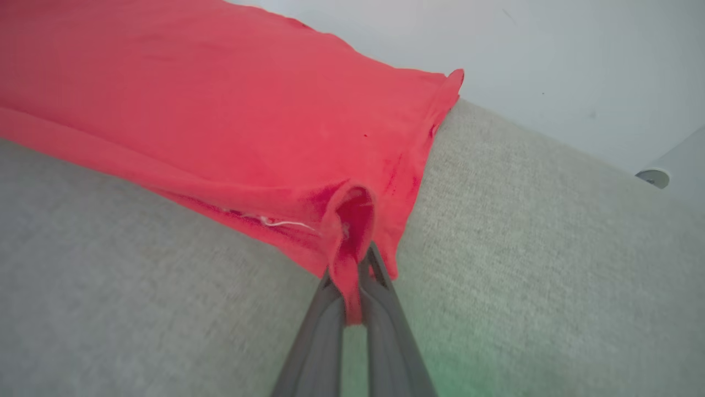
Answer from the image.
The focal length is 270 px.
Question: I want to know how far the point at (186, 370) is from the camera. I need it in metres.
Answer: roughly 0.099 m

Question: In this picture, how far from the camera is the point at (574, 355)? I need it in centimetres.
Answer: roughly 11.8 cm

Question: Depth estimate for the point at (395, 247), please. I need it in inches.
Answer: roughly 5.3 in

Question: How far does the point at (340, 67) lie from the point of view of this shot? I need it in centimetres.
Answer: roughly 21.8 cm

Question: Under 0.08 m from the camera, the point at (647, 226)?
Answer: no

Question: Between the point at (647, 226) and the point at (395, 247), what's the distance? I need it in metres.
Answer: roughly 0.191 m

